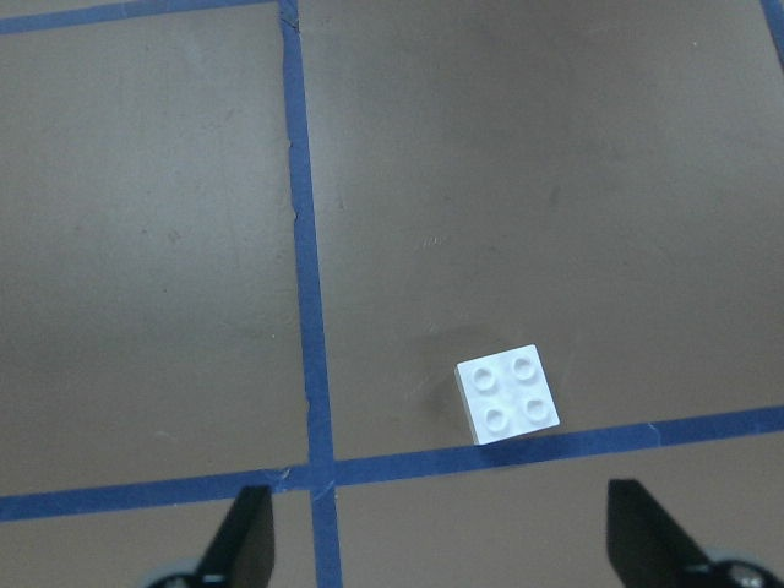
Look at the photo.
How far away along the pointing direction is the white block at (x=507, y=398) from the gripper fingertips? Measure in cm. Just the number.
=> 5.9
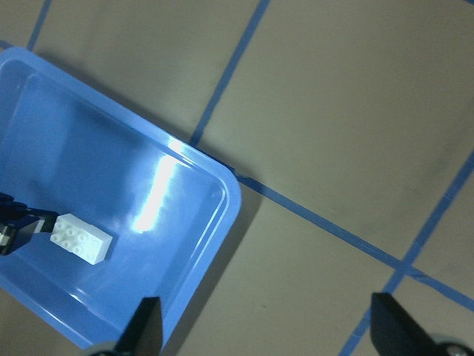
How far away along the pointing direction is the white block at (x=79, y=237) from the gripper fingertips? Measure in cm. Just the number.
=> 22.5
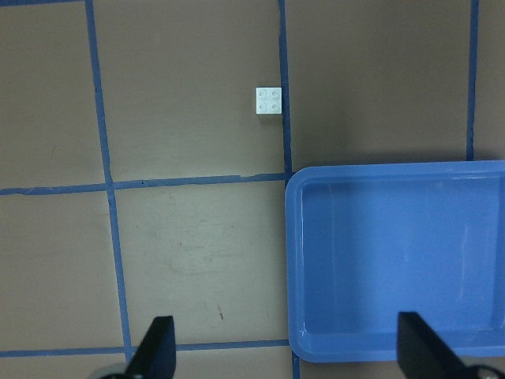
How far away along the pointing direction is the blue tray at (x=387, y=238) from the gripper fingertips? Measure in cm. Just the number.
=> 33.6
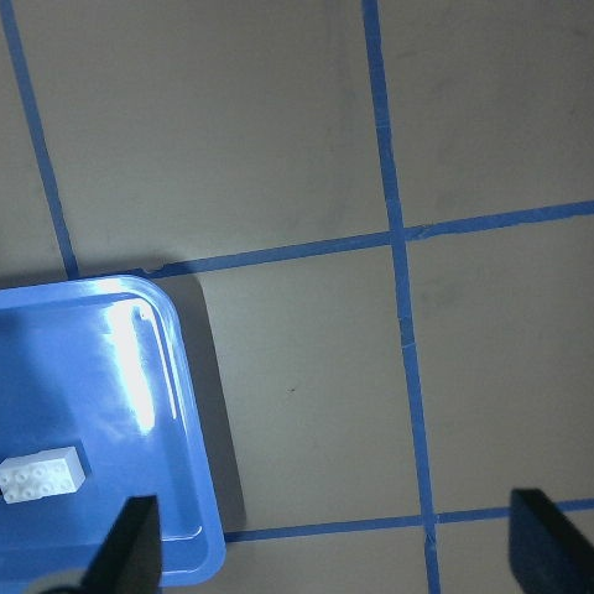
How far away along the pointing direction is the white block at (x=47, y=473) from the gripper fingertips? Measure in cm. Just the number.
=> 29.4
